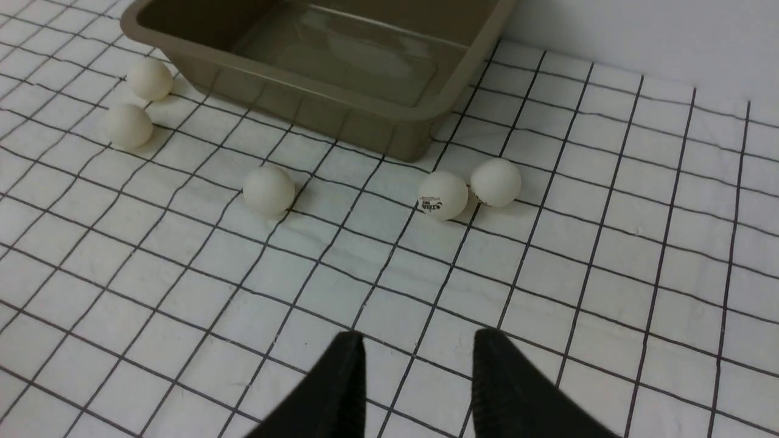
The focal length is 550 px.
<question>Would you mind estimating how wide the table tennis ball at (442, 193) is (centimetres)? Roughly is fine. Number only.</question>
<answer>4</answer>
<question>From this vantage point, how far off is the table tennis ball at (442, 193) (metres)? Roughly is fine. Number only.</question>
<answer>0.42</answer>
